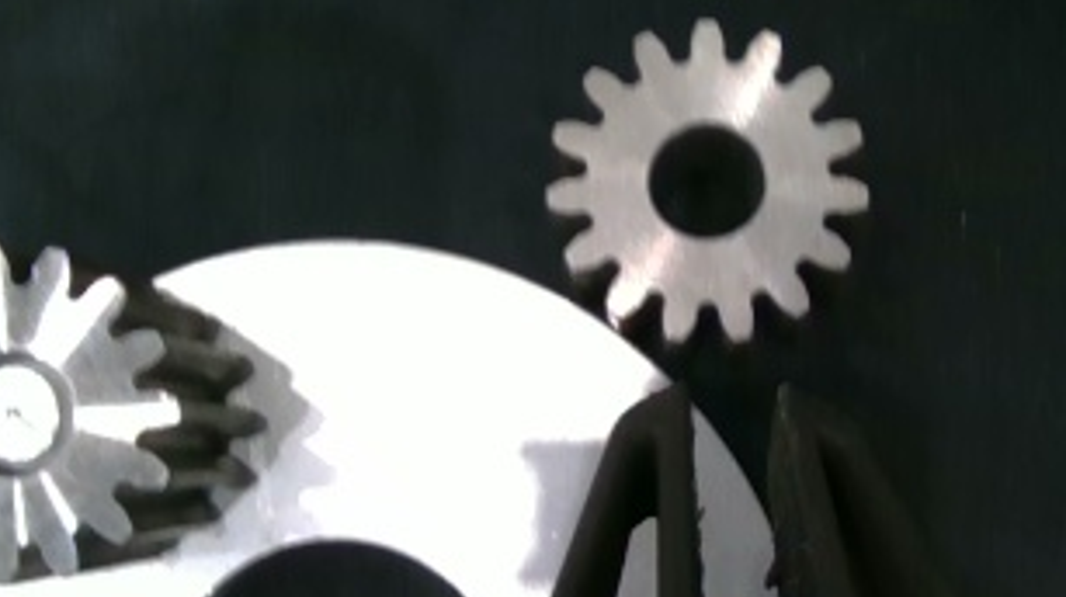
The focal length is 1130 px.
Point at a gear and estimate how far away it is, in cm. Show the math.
Location: (713, 95)
Opposite edges: (549, 189), (840, 174)
Apparent size = sqrt((840 - 549)^2 + (189 - 174)^2) = 291 px
Actual size: about 3.7 cm
Depth = focal length * actual size / apparent size = 1130 * 3.7 / 291 = 14.4 cm
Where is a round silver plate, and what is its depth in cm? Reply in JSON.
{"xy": [442, 397], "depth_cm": 16.1}
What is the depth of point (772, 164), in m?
0.144
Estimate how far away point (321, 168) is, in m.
0.171
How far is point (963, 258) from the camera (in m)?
0.171
